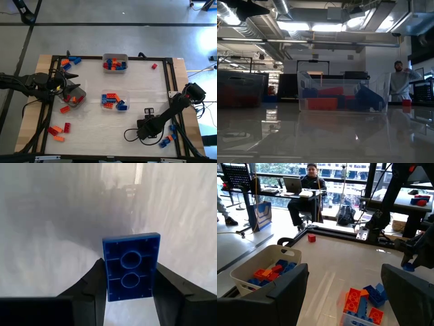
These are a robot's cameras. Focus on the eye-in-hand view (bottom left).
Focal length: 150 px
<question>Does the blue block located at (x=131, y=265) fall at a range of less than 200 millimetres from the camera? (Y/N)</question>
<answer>Y.</answer>
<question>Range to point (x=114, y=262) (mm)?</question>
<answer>88 millimetres.</answer>
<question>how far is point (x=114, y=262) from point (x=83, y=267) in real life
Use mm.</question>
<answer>41 millimetres.</answer>
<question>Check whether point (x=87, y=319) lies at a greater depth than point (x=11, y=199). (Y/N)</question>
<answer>N.</answer>
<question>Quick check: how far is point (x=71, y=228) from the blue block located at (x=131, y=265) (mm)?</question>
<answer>49 millimetres.</answer>
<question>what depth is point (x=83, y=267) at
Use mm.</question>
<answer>120 millimetres.</answer>
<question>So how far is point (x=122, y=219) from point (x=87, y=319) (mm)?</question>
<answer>74 millimetres.</answer>
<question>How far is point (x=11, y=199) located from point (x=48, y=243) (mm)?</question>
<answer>35 millimetres.</answer>
